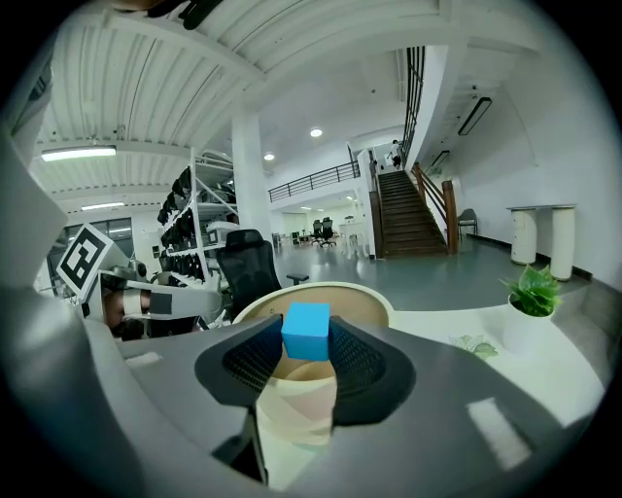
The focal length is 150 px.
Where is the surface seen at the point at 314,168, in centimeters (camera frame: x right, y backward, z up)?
(22.6, -589.0, 327.8)

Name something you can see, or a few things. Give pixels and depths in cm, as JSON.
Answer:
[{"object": "block", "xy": [307, 330], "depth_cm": 10.1}]

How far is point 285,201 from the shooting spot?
21.237 feet

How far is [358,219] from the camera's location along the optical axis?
3.013 metres

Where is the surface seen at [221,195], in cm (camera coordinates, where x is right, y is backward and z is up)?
(-89.0, -132.1, 50.9)

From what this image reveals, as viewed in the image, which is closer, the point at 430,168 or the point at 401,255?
the point at 401,255

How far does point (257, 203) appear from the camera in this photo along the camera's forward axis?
4.676 feet

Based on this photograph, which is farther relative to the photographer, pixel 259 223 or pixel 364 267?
pixel 364 267

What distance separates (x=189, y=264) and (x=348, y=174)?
19.357 feet

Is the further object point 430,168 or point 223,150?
point 430,168

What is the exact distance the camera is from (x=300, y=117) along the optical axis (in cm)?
381.3

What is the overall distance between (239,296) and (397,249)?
270.1 centimetres

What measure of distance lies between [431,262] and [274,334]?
262.0 centimetres

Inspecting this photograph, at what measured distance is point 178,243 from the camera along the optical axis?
1.489 meters

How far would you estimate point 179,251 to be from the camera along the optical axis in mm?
1554

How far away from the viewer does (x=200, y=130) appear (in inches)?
60.38

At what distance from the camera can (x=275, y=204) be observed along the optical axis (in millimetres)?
6654

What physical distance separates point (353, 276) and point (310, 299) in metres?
1.981
